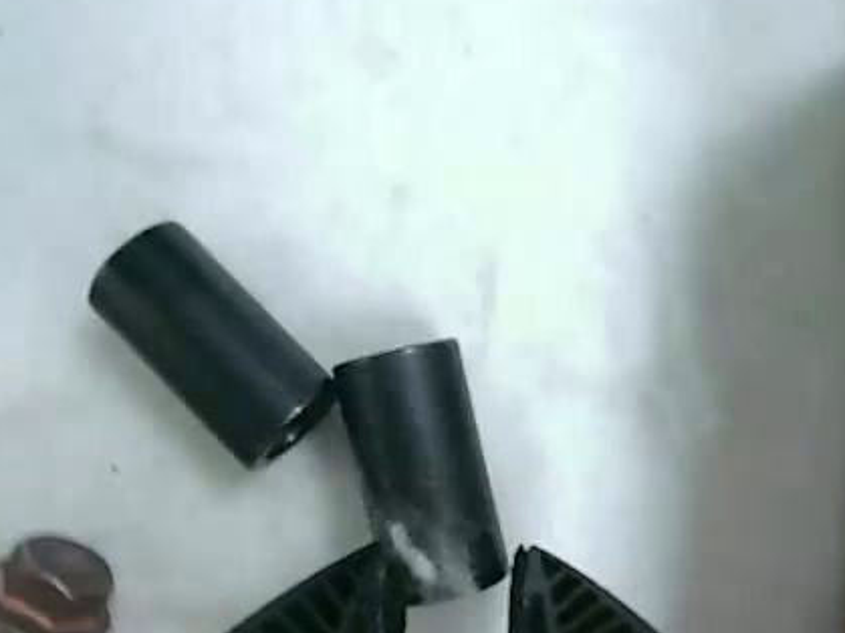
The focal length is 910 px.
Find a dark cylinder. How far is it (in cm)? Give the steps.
Position in the image: (406, 398)
Edges: (393, 352), (454, 595)
Size in the image = √((454 - 393)² + (595 - 352)²) = 251 px
True size ≈ 4.0 cm
Distance from the camera = focal length × true size / size in the image = 910 × 4.0 / 251 = 14.5 cm
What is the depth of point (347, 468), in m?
0.163
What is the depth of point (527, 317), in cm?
16.7
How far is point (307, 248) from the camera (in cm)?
16.4
